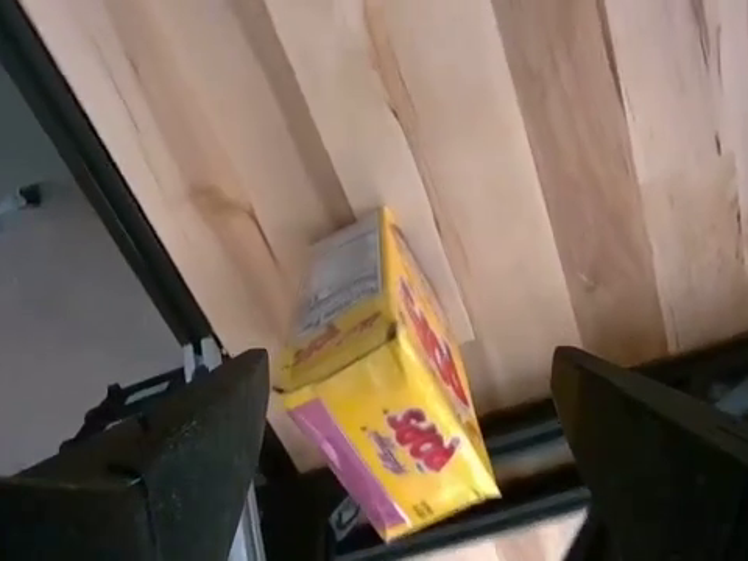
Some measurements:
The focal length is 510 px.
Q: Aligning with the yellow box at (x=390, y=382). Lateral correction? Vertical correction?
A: left by 0.005 metres, down by 0.019 metres
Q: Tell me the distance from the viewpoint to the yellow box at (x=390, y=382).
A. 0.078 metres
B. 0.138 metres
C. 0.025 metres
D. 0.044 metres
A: B
